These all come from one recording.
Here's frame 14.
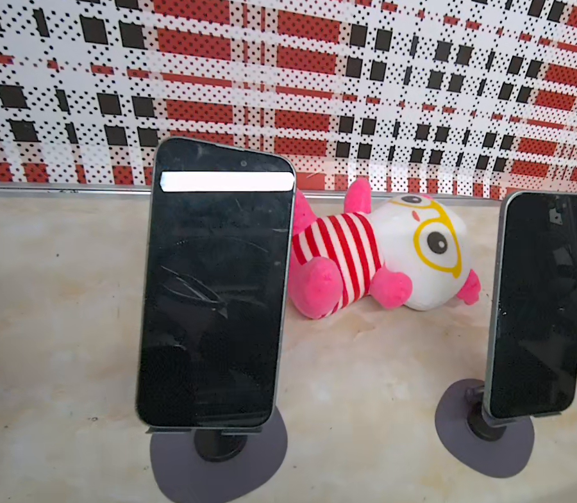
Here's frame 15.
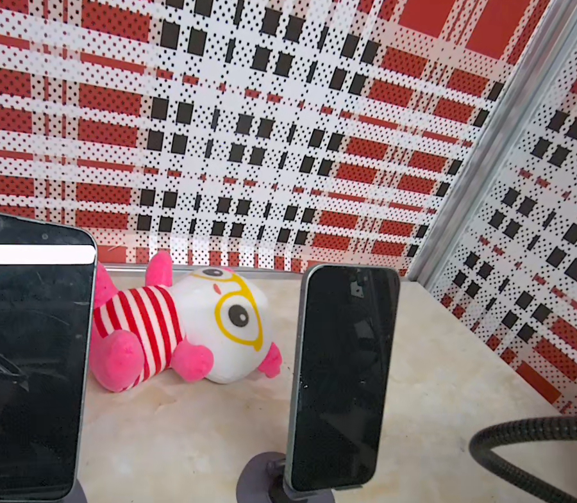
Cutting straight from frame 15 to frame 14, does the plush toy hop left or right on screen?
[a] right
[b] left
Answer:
a
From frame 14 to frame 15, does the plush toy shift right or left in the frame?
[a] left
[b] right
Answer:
a
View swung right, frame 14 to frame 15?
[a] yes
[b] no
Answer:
a
